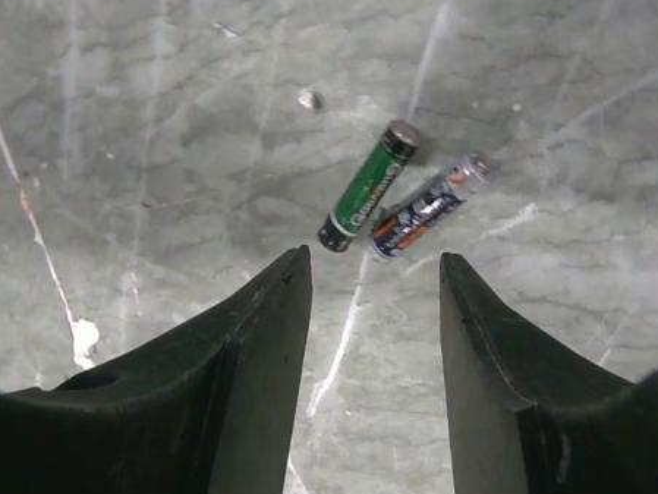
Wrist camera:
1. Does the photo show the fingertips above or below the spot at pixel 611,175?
Below
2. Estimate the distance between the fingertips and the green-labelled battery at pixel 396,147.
About 3.2 centimetres
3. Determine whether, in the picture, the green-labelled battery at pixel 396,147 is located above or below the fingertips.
Above
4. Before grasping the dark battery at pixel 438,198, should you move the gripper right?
Yep
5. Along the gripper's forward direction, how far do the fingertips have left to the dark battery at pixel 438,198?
About 2.4 centimetres
